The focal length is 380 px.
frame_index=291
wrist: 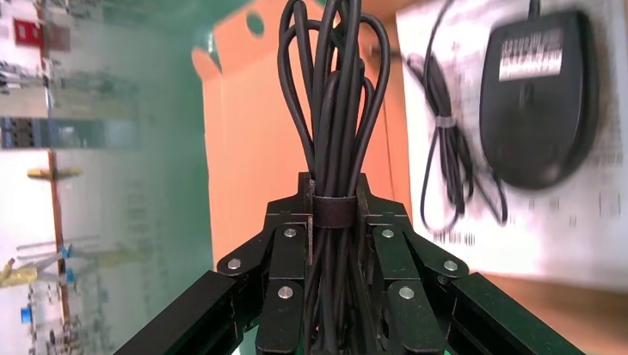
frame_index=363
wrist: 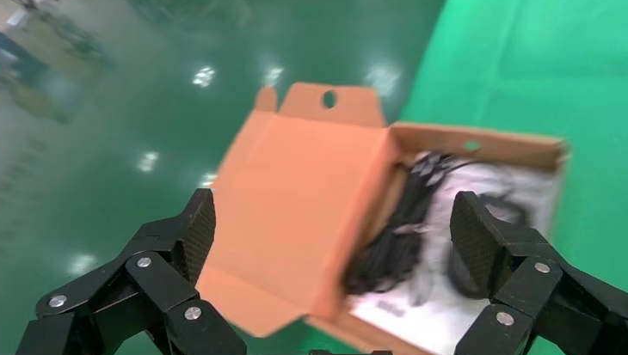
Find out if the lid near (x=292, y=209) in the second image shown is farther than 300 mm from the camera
Yes.
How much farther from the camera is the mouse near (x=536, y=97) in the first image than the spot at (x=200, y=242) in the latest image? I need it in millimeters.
85
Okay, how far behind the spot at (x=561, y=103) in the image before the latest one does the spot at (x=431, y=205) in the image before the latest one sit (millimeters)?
80
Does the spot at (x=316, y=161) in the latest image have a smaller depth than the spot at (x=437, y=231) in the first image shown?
No.
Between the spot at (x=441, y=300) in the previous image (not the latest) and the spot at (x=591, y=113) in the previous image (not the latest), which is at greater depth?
spot at (x=591, y=113) in the previous image (not the latest)
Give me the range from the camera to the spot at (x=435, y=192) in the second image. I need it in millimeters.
416
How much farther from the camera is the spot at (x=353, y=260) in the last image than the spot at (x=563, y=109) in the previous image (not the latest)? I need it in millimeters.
206
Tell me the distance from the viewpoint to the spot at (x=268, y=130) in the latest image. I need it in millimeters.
546
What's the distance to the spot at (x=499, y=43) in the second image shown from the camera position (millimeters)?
477
